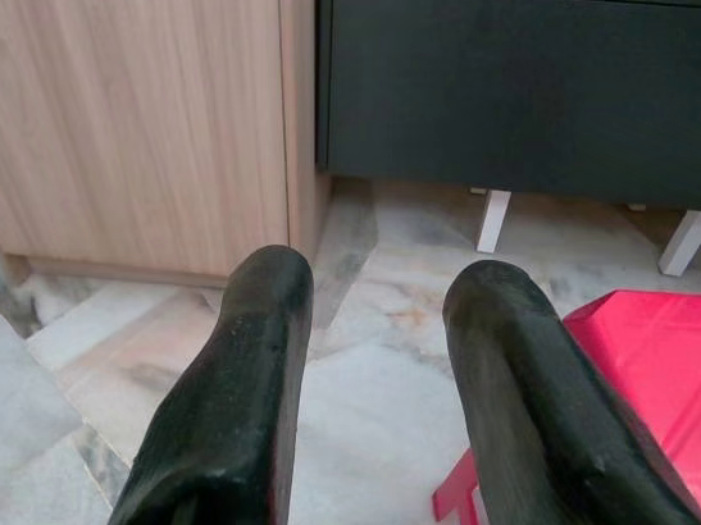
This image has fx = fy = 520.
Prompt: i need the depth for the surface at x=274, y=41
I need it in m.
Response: 0.654 m, roughly.

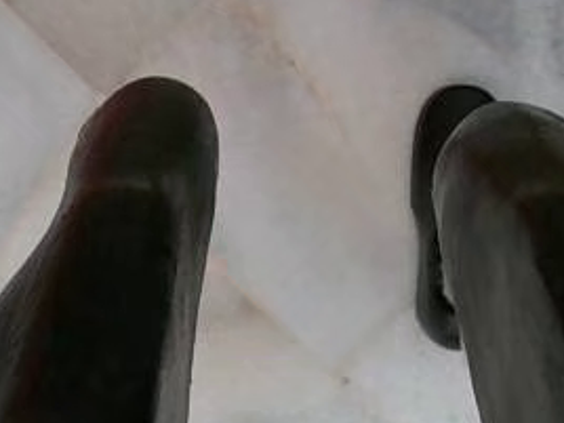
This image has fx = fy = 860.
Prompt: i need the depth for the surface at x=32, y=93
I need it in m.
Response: 0.672 m, roughly.

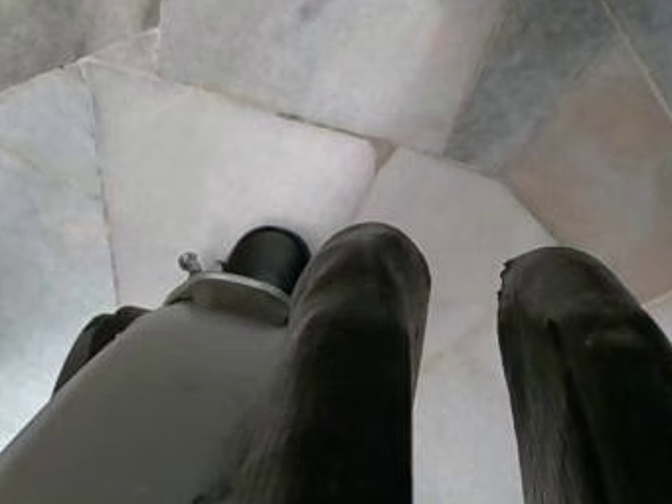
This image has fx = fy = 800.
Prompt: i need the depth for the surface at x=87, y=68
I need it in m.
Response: 0.638 m, roughly.

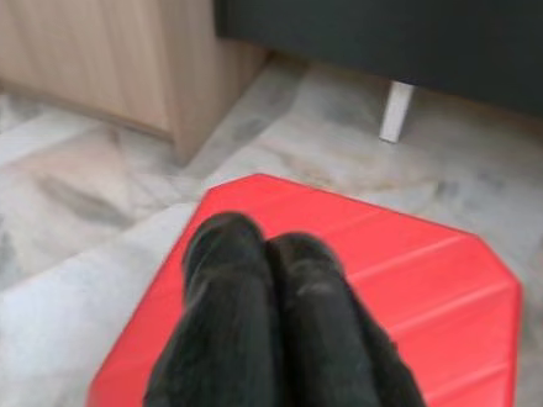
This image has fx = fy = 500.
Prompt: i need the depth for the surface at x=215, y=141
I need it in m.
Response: 1.136 m, roughly.

